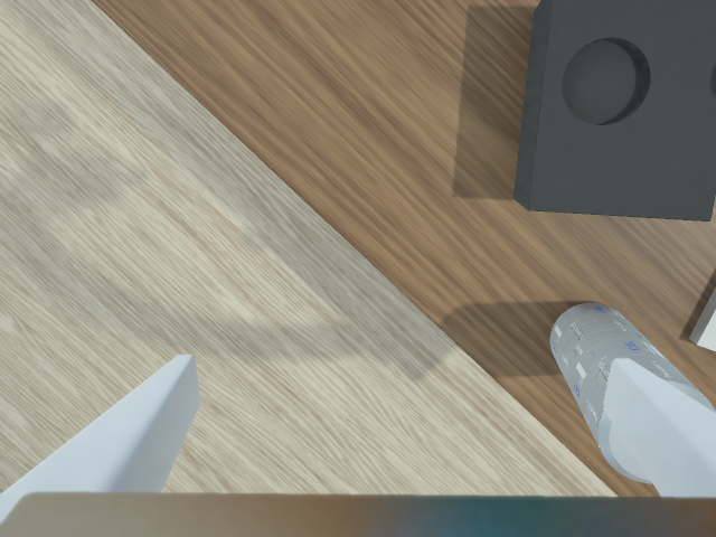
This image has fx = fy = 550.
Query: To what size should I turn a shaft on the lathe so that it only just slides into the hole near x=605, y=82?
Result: 4 cm
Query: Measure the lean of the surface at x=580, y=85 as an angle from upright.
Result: 90°
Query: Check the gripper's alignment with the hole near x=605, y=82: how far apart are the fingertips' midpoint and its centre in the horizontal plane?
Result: 12 cm
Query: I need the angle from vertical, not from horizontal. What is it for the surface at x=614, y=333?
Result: 0°
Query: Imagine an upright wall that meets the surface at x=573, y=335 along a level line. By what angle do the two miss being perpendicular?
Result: 90°
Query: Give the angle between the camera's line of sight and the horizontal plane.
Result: 74°
